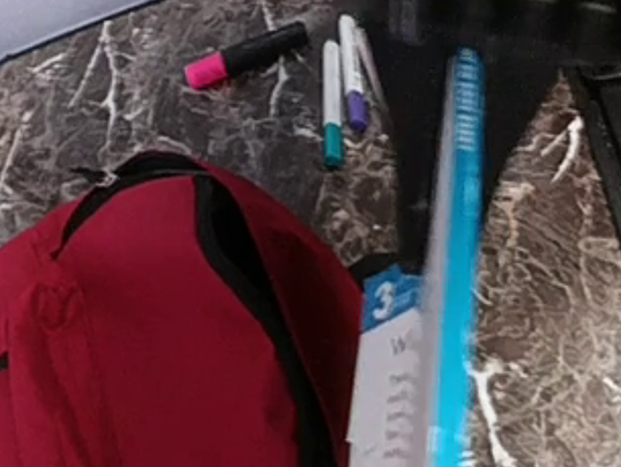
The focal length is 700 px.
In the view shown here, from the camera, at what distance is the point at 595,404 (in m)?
0.356

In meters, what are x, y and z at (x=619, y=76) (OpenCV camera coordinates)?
(0.217, -0.116, 0.456)

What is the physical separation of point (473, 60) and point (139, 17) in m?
0.610

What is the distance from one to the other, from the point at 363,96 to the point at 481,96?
38.9 cm

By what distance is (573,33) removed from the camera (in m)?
0.122

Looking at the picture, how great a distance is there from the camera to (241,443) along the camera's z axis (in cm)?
33.2

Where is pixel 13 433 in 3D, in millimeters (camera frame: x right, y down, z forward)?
(-193, 122, 407)

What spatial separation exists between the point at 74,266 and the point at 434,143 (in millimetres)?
396

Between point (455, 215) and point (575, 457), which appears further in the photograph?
point (575, 457)

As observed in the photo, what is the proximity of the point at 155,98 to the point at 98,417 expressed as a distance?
0.293m

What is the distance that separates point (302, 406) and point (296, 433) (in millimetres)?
13

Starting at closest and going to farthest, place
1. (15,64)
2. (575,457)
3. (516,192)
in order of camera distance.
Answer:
1. (575,457)
2. (516,192)
3. (15,64)

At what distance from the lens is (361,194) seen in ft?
1.565

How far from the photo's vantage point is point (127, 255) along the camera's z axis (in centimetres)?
42.4

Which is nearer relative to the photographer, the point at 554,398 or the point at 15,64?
the point at 554,398

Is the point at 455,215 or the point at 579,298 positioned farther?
the point at 579,298

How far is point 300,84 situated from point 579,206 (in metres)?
0.242

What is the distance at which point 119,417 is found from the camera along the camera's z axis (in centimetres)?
41.6

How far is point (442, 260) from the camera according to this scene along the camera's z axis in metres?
0.110

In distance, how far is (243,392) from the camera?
1.083 ft

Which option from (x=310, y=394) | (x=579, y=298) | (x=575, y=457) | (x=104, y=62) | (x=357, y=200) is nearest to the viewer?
(x=310, y=394)

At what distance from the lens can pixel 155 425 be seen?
397 millimetres

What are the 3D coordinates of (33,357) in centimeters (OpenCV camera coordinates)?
(-18.3, 7.7, 43.1)
